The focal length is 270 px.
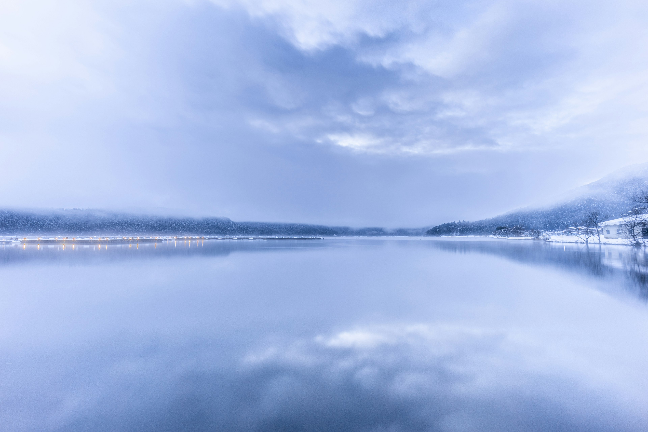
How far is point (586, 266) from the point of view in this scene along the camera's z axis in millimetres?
19453

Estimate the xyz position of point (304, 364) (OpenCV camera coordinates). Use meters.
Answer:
(-0.38, 2.88, 5.32)

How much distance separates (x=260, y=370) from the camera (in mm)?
5051

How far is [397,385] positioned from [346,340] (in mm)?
2041

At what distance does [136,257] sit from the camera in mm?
27875

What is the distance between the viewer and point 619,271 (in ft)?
53.3

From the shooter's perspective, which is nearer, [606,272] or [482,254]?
[606,272]

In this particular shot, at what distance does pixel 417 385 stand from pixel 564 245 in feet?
228

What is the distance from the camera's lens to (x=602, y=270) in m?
16.8

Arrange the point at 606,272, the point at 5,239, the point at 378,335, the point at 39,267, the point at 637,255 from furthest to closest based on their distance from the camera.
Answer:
the point at 5,239 → the point at 637,255 → the point at 39,267 → the point at 606,272 → the point at 378,335

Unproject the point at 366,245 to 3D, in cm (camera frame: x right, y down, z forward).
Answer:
(1005, 709, 6494)

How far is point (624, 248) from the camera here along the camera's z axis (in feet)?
130

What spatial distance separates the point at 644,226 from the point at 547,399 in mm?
63711

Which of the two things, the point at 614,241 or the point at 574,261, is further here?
the point at 614,241

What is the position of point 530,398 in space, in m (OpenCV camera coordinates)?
(3.15, 2.78, 4.18)

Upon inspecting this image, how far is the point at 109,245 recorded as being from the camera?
5578 centimetres

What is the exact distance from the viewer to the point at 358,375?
493cm

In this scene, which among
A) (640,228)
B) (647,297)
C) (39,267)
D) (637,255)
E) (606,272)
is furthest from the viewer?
(640,228)

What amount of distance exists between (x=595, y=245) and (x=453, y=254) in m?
37.4

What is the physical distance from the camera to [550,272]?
16641 millimetres

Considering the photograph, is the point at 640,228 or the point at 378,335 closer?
the point at 378,335

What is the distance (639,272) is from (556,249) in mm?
31972

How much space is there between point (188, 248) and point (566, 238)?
9469cm
